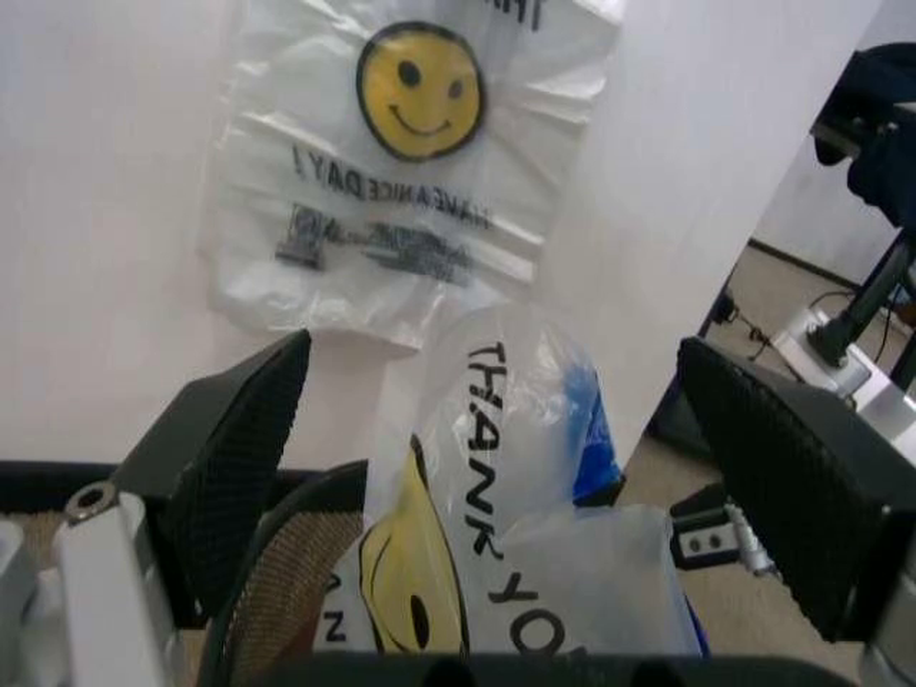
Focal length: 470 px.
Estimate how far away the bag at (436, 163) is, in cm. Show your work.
Physical size ~ 31.2 cm
Edges: (217, 138), (566, 178)
Size in the image = sqrt((566 - 217)**2 + (178 - 138)**2) = 351 px
Distance from the camera = focal length * physical size / size in the image = 470 * 31.2 / 351 = 41.8 cm
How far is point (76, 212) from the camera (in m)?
0.372
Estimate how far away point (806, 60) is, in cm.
55.3
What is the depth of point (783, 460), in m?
0.087
